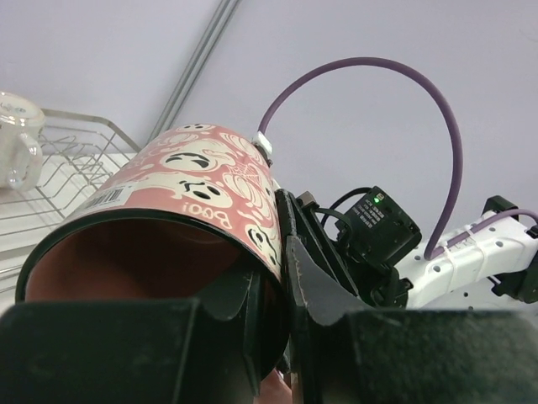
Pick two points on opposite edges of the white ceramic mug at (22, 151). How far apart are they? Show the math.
Physical span: about 14.1 cm
Opposite edges: (22, 98), (22, 190)
Span in the image = 190 - 98 = 92 px
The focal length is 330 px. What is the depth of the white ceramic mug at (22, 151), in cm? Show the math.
Depth = focal length * physical span / span in the image = 330 * 14.1 / 92 = 50.6 cm
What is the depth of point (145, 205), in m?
0.09
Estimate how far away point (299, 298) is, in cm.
7.9
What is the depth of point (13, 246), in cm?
45.9
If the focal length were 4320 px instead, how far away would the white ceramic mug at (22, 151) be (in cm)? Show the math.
Depth = focal length * physical span / span in the image = 4320 * 14.1 / 92 = 662.1 cm
